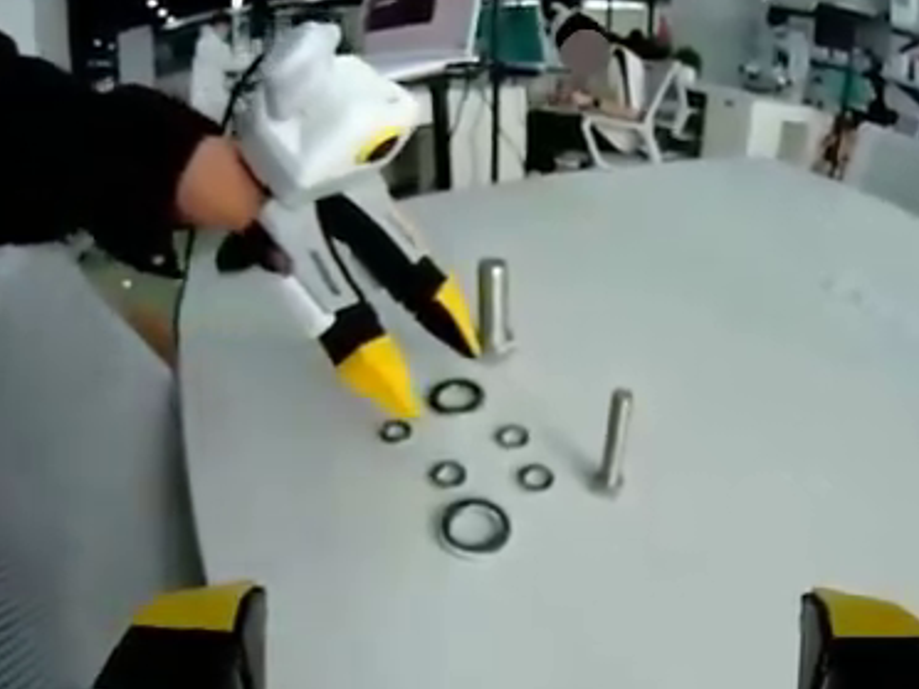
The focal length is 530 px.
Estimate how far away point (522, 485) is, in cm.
26.2
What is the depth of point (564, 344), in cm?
36.9
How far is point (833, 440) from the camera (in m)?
0.28
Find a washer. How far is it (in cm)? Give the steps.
Location: (465, 512)
Opposite edges: (438, 527), (510, 527)
Size in the image = 510 - 438 = 72 px
Actual size ~ 3.4 cm
Depth = focal length * actual size / size in the image = 530 * 3.4 / 72 = 25.0 cm
